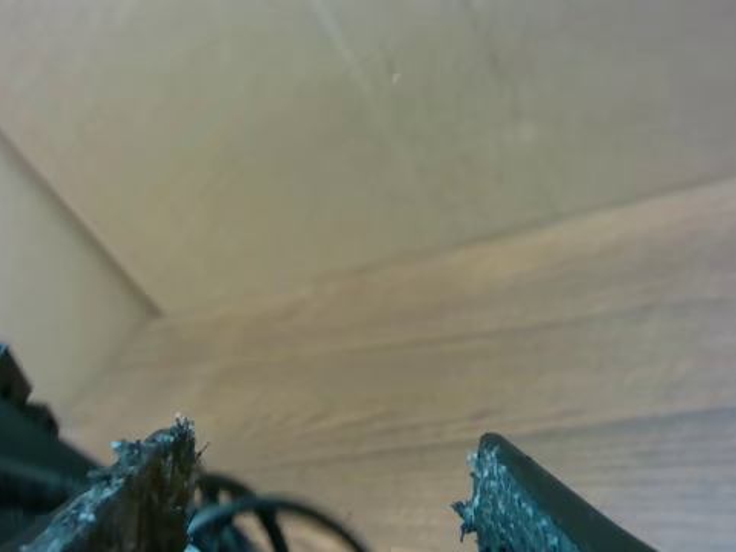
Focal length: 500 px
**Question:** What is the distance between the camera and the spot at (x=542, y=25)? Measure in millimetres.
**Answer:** 452mm

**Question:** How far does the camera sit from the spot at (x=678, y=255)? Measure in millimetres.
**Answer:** 441mm

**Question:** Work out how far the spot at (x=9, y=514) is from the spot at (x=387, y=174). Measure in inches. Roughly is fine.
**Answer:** 21in

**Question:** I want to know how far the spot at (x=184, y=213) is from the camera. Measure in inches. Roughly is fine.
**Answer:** 31in

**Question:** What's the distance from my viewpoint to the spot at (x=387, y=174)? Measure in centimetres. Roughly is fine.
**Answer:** 61cm

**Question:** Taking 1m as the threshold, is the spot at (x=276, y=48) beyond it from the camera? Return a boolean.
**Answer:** False

